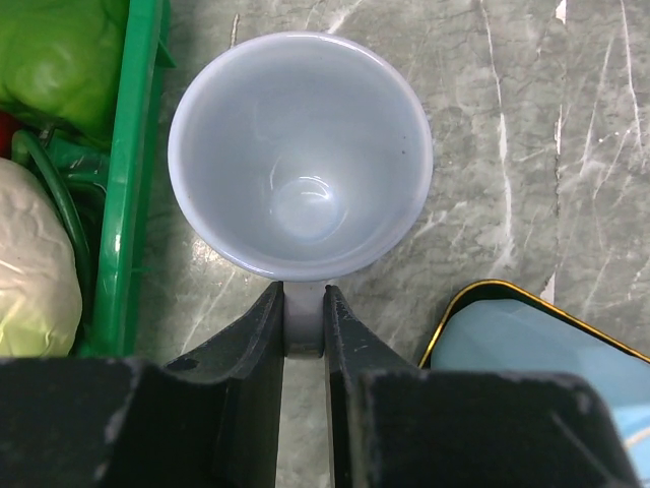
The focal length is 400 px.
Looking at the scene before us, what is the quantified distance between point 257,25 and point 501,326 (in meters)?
0.23

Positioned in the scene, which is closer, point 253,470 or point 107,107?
point 253,470

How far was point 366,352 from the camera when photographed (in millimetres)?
85

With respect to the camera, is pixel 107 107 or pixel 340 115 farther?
pixel 107 107

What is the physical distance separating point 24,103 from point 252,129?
0.12m

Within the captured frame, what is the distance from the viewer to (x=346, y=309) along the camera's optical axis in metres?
0.12

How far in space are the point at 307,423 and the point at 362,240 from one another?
161mm

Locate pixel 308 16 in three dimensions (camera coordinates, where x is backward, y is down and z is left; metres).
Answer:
(-0.259, -0.151, 0.010)

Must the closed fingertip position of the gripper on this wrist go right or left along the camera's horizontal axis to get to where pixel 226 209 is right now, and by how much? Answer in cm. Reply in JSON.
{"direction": "left", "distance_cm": 2.9}

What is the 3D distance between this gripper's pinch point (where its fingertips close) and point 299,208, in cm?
5.1

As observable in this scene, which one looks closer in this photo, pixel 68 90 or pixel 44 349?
pixel 44 349

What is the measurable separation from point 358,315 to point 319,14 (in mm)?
198

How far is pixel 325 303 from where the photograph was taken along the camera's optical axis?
0.411 ft

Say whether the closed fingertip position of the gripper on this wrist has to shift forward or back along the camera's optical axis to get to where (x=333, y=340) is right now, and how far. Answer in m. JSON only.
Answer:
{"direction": "back", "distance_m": 0.057}

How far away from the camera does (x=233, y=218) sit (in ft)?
0.47

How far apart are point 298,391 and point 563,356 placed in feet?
0.49

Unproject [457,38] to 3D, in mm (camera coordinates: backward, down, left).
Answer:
(-266, -141, -90)

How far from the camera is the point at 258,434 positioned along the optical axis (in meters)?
0.08

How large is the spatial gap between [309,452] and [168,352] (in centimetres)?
10.9

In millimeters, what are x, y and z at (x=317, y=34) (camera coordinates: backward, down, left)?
(-133, -71, 2)

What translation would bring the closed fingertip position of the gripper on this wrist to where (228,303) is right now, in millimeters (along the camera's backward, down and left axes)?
(-100, 18, 54)

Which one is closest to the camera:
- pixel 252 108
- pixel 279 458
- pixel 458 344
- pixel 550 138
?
pixel 252 108

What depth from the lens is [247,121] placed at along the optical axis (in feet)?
0.48

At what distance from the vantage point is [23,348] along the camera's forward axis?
143 millimetres

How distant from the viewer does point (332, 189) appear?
0.19m

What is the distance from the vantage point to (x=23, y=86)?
0.576 ft

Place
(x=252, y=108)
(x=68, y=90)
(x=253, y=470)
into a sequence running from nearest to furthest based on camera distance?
(x=253, y=470)
(x=252, y=108)
(x=68, y=90)
